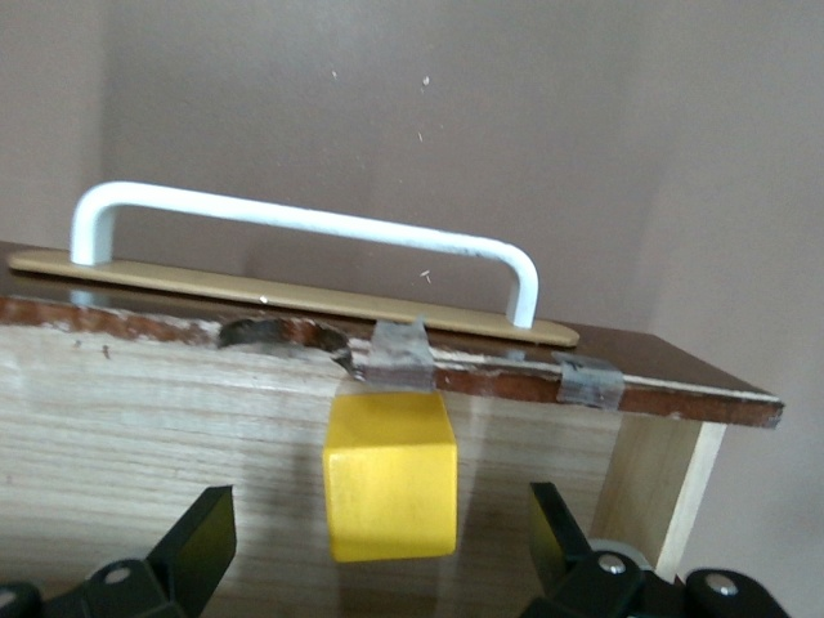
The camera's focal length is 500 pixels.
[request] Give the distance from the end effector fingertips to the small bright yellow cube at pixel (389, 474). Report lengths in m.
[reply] 0.016 m.
